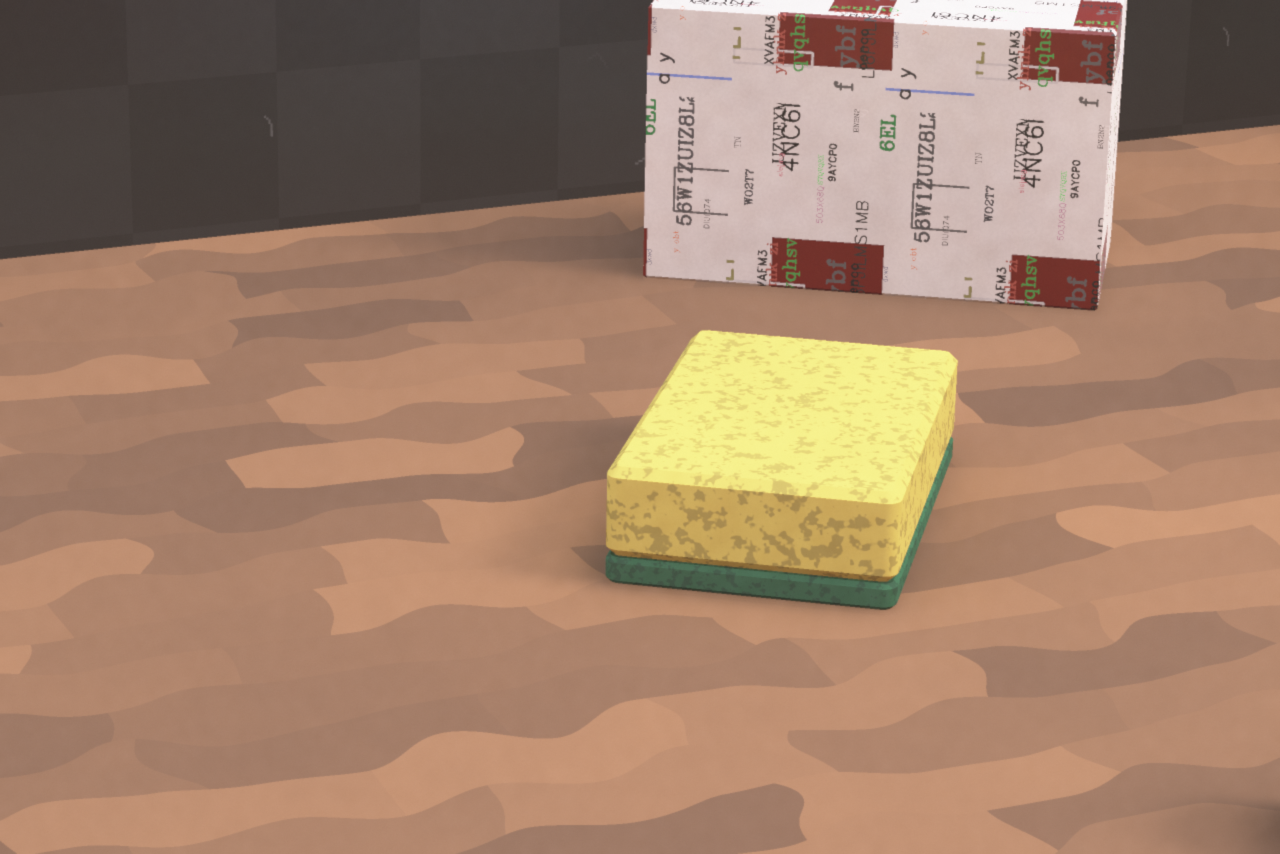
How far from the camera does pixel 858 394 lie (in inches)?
31.02

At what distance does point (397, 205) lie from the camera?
1122 mm

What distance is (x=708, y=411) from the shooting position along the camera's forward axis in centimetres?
77.6

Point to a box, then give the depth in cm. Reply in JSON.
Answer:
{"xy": [885, 146], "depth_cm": 92.6}

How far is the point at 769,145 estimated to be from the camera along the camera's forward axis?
93.1 centimetres

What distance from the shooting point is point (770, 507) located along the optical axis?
29.00 inches

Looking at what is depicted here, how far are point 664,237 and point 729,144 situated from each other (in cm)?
3.2

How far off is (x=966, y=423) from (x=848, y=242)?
10.3cm

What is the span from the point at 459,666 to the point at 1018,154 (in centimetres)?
27.8

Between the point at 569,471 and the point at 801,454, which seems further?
the point at 569,471

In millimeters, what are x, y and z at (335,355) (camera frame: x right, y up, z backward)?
(-77, 18, -886)

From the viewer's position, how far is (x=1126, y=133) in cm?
122.5

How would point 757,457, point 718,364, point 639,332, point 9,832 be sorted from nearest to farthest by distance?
point 9,832
point 757,457
point 718,364
point 639,332

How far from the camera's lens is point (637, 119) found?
1.15 m

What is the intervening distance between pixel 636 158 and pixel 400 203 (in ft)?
0.27

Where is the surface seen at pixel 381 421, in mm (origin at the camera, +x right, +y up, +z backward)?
(-62, 1, -842)

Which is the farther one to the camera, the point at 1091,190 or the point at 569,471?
the point at 1091,190

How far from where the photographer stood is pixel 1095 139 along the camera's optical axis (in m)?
0.92
